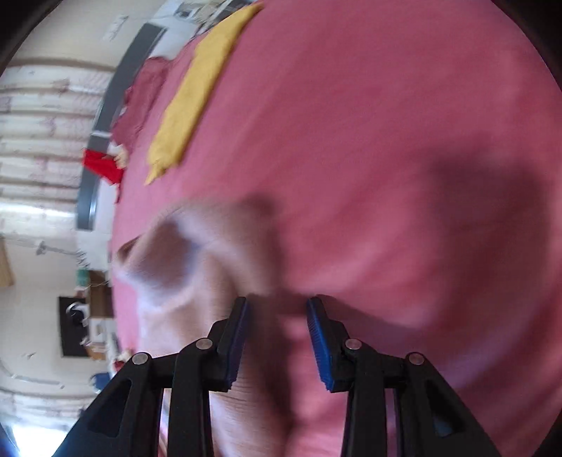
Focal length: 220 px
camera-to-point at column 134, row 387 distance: 4.7 cm
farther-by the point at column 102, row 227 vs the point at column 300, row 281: 151.4 cm
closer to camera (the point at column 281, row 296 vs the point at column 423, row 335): The point at column 423, row 335
